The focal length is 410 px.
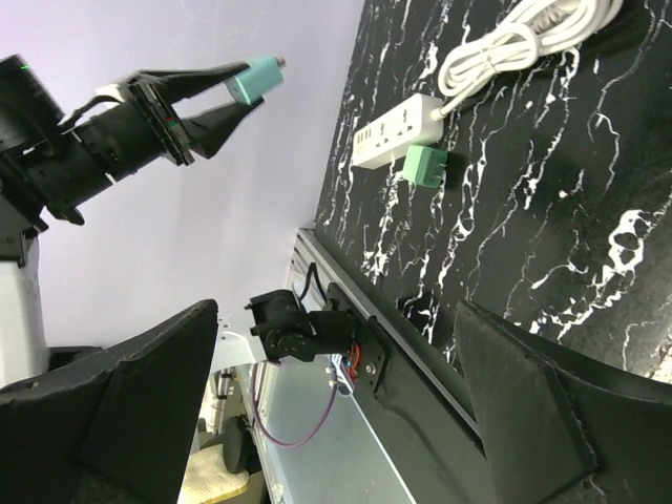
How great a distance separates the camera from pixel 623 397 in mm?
62

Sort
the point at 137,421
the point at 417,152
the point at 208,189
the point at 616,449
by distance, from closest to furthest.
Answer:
the point at 616,449 → the point at 137,421 → the point at 417,152 → the point at 208,189

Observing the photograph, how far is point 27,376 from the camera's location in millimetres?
432

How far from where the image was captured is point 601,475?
0.067m

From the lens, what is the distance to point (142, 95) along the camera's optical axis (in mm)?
342

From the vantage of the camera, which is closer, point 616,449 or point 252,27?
point 616,449

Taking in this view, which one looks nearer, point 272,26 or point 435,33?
point 435,33

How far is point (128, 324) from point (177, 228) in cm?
22.8

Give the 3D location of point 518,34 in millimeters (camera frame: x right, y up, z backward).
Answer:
(139, 174, -318)

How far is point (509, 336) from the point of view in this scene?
0.105 metres

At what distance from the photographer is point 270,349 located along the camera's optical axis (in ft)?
1.724

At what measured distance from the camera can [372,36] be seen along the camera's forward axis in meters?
0.622

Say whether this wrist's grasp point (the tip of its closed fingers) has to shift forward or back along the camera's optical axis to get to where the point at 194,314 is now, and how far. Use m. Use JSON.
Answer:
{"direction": "back", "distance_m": 0.022}

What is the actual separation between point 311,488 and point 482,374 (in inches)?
27.63

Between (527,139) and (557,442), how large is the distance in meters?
0.331

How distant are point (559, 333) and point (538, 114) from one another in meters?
0.182

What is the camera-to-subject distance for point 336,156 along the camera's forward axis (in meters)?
0.710

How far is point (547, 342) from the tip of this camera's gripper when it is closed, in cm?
7.2

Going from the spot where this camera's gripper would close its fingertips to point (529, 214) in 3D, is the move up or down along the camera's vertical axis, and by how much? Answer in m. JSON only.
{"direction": "up", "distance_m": 0.055}

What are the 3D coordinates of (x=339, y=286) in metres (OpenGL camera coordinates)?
(-0.001, -0.047, -0.658)

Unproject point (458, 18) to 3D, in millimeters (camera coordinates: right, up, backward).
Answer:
(129, 261, -446)

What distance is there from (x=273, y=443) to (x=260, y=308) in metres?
0.509

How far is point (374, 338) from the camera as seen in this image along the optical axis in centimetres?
54.6

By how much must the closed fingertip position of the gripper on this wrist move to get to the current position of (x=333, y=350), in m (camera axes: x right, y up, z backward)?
(-0.008, -0.112, -0.429)

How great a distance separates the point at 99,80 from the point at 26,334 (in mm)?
412

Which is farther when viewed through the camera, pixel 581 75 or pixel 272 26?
pixel 272 26

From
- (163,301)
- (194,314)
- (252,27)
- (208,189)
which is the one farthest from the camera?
(163,301)
